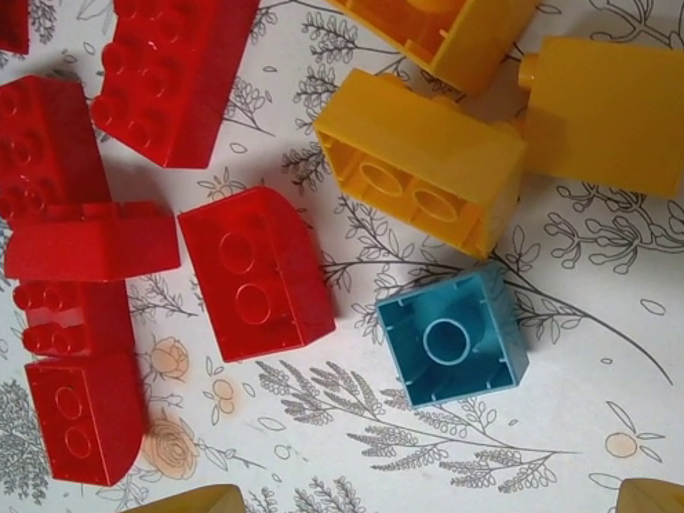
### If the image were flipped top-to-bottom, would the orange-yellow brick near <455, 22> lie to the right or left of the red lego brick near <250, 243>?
right

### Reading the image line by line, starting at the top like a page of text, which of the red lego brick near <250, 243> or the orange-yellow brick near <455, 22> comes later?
the red lego brick

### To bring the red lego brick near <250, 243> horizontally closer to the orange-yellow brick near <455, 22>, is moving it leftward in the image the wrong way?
yes

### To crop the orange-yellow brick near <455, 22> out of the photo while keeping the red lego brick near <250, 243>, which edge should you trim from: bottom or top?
top

